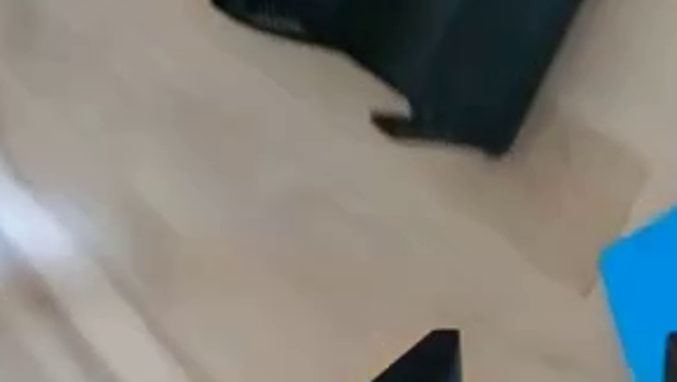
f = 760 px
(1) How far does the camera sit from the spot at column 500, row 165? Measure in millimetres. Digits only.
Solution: 254
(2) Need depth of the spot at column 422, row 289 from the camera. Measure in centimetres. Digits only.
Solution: 27.8
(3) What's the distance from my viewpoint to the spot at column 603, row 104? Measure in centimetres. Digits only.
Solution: 22.7
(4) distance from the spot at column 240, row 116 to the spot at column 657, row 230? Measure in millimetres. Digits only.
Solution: 207
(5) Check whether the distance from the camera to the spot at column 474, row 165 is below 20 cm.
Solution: No.
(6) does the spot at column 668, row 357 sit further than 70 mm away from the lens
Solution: Yes.
